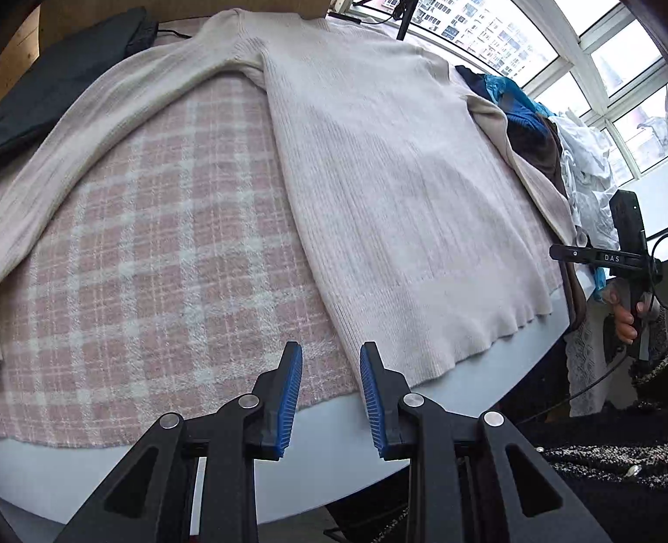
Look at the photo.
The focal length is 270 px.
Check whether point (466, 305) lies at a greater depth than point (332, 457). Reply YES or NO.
YES
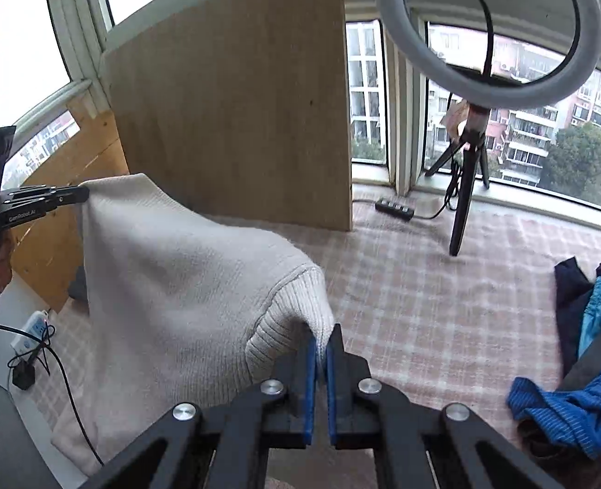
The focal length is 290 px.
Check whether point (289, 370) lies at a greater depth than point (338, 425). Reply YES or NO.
YES
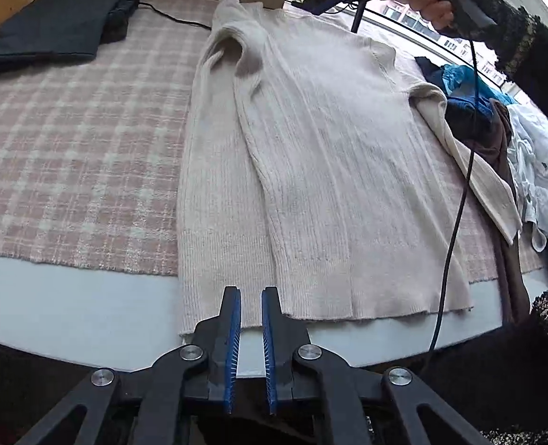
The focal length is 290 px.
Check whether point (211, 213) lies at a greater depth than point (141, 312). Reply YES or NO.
YES
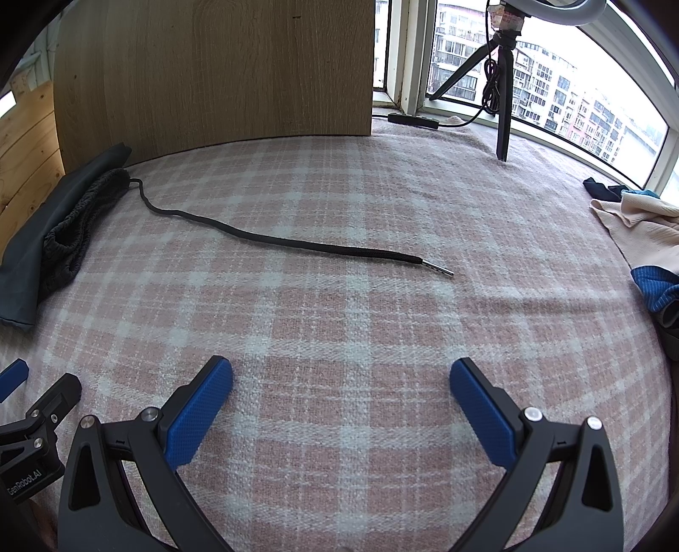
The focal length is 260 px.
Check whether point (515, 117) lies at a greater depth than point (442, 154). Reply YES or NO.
YES
